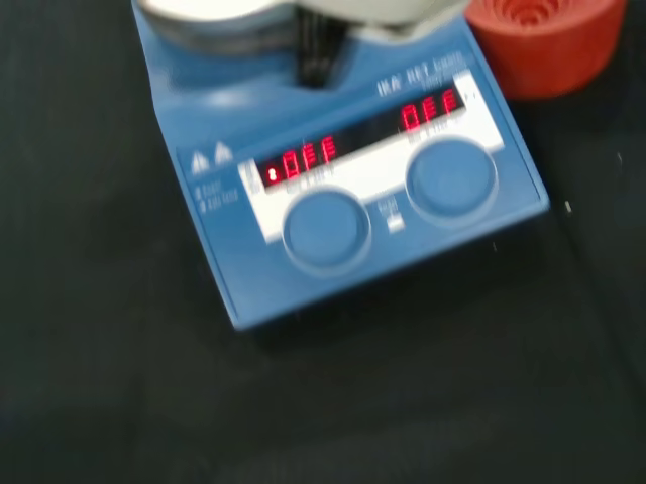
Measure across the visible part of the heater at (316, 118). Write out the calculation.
Real size ≈ 15.6 cm
Edges: (175, 172), (481, 56)
Size in pixels = √((481 − 175)² + (172 − 56)²) = 327 px
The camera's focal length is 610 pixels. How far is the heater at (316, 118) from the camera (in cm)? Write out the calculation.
Depth = focal length × real size / size in pixels = 610 × 15.6 / 327 = 29.1 cm
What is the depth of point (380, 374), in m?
0.29
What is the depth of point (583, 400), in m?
0.27
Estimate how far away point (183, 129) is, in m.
0.31
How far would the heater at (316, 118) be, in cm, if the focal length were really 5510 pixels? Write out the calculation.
Depth = focal length × real size / size in pixels = 5510 × 15.6 / 327 = 262.9 cm
